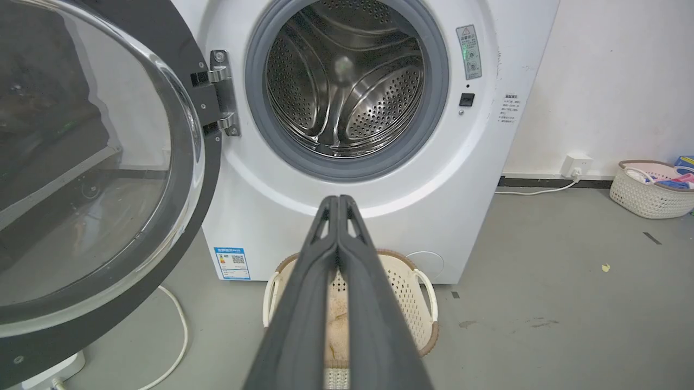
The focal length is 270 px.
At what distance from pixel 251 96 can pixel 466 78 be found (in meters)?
0.357

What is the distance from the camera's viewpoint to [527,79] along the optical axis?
1.351ft

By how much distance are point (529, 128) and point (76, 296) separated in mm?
1285

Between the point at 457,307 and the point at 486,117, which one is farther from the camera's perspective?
the point at 457,307

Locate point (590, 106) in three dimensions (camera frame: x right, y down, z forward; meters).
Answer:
(0.925, -0.308, 0.959)

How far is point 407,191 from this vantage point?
0.539 m

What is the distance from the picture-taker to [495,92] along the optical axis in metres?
0.423

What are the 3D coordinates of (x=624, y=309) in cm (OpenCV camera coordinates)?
(71.7, 31.2, 63.6)

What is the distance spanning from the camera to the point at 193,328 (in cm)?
58.3

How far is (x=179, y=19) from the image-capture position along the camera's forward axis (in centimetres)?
32.5

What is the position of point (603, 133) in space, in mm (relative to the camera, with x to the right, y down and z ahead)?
(1035, -220, 1014)

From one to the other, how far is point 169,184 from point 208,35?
0.782 feet

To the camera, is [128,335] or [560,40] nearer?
[128,335]

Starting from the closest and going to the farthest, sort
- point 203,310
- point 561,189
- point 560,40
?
point 203,310, point 560,40, point 561,189

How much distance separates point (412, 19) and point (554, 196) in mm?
1083

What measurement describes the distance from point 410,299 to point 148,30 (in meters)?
0.612

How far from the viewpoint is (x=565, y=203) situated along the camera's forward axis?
3.404 feet

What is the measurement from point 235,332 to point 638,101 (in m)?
1.548

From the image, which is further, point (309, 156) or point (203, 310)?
point (203, 310)

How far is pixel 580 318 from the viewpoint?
62.1cm

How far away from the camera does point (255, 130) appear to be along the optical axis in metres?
0.479

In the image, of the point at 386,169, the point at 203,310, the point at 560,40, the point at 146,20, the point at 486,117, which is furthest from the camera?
the point at 560,40

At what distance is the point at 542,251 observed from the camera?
82.1cm
